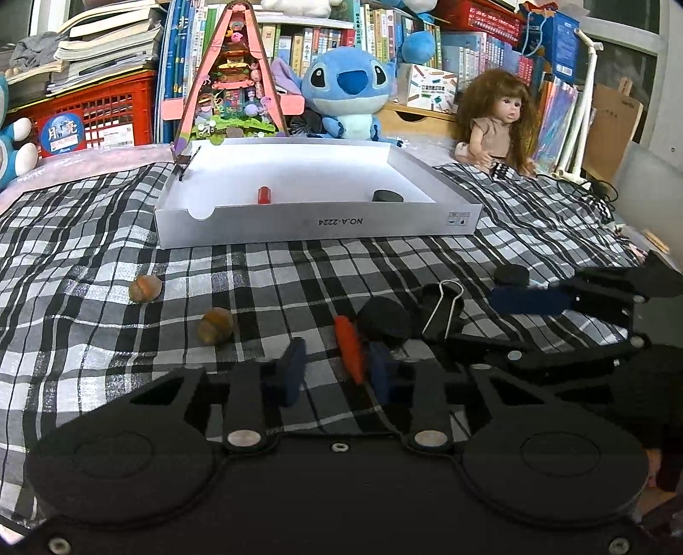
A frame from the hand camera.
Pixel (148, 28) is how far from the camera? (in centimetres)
33.1 cm
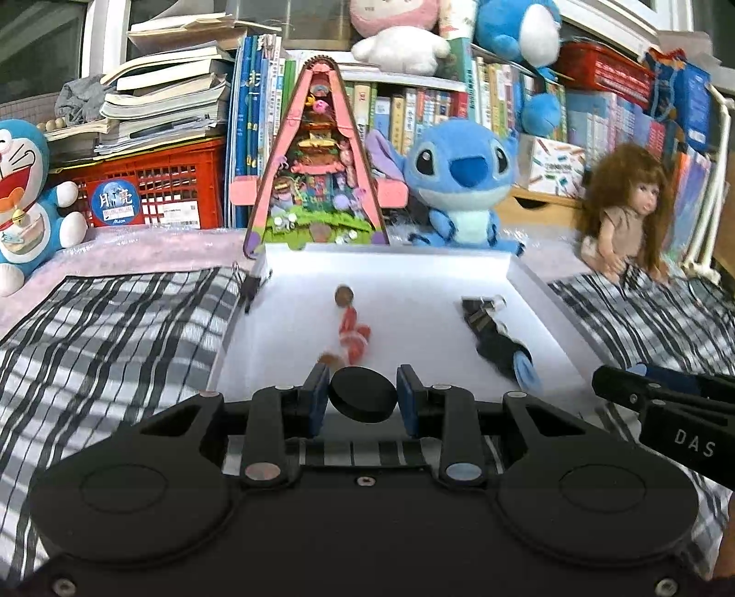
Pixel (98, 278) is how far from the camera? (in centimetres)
33.5 cm
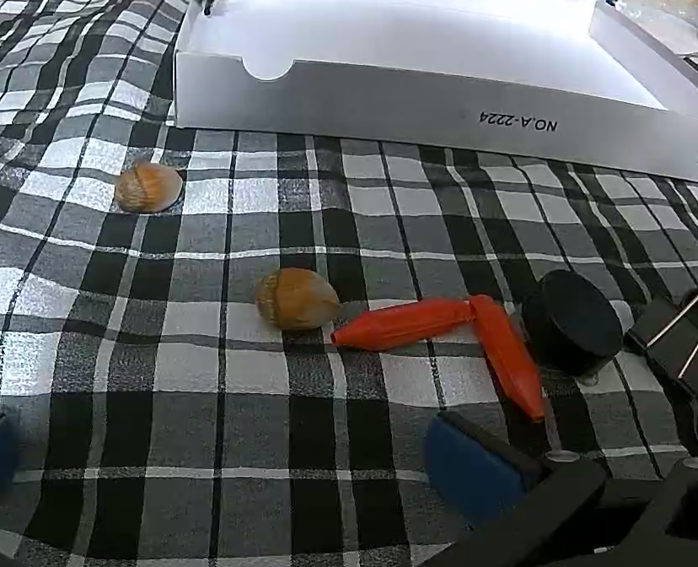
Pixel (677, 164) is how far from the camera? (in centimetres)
28.4 cm
